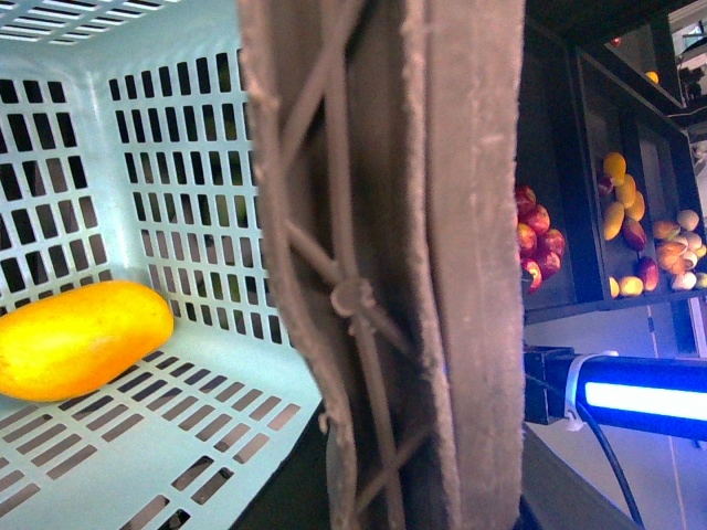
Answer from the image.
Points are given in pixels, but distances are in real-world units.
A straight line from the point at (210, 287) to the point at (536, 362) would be 29cm long.
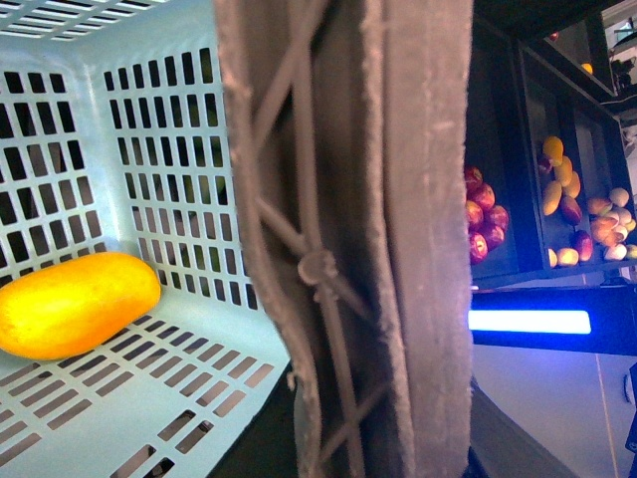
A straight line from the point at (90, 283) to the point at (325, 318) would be 25cm long.
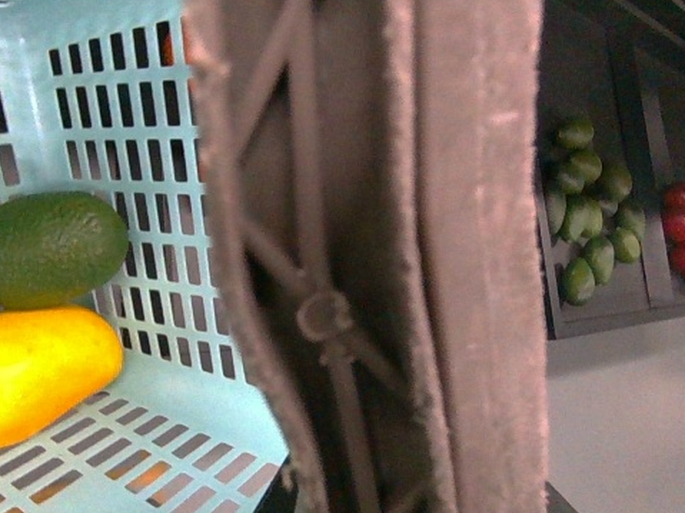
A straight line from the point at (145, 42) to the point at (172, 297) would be 13cm long.
